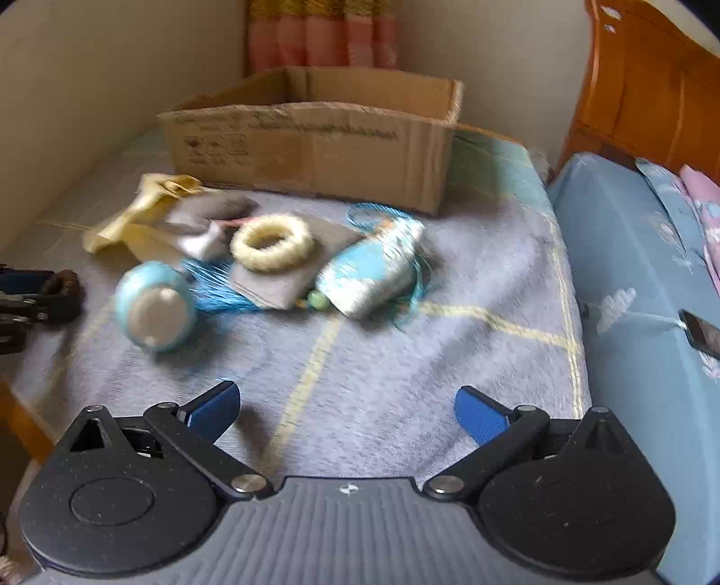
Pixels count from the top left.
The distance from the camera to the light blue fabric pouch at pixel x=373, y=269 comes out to 7.2 in.
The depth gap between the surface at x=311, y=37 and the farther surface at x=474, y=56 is 9.2 in.
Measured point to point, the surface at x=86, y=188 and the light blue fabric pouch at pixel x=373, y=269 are 15.4 in apart.
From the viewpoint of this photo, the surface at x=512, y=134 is 37.6 in away.
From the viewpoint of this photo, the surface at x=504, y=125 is 37.0 in away.
